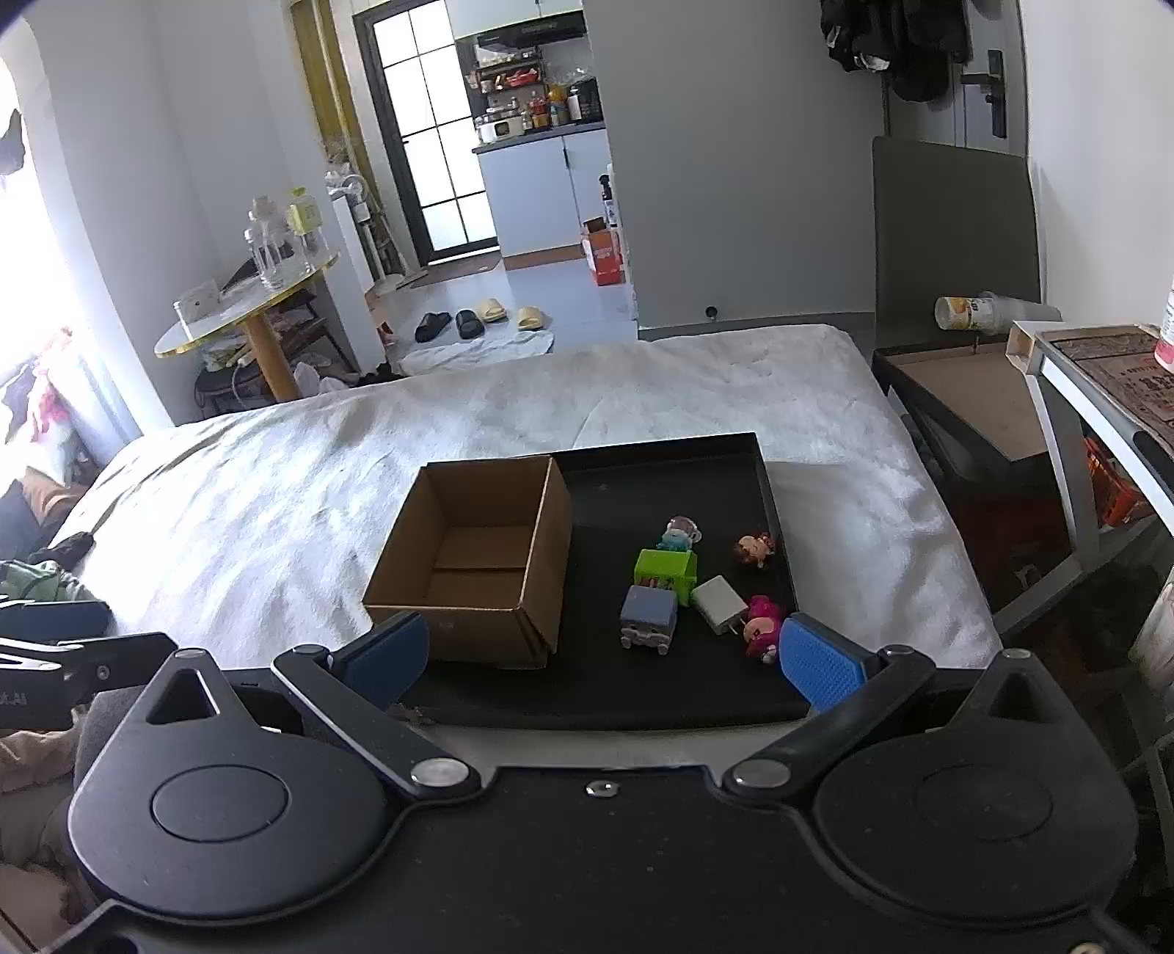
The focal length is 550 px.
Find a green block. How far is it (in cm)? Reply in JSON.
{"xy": [666, 573], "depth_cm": 48.8}
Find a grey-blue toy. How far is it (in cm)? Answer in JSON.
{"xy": [648, 617], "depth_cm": 46.1}
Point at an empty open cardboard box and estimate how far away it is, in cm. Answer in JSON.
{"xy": [478, 558], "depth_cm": 59.1}
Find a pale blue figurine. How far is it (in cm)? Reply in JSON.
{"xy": [679, 535], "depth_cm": 55.5}
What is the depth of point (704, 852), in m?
0.045
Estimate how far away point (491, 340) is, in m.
2.193
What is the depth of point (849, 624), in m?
0.449
